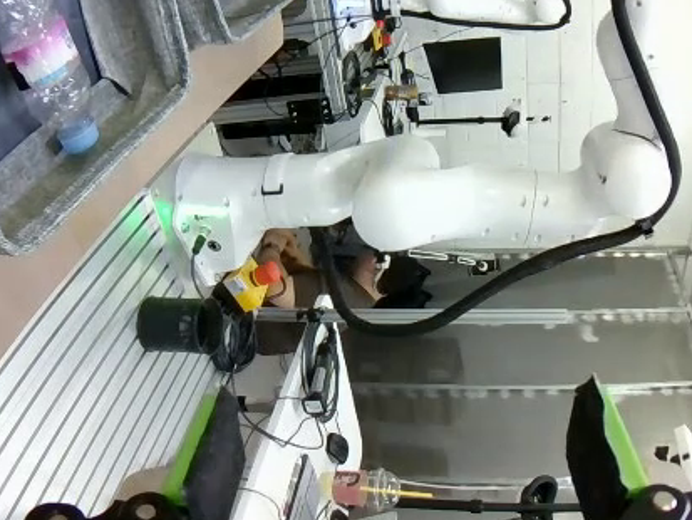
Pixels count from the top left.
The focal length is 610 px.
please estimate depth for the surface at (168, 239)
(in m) Approximately 0.90 m
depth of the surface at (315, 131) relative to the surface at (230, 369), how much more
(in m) Approximately 1.02 m
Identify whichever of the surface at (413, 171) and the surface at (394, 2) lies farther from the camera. The surface at (394, 2)
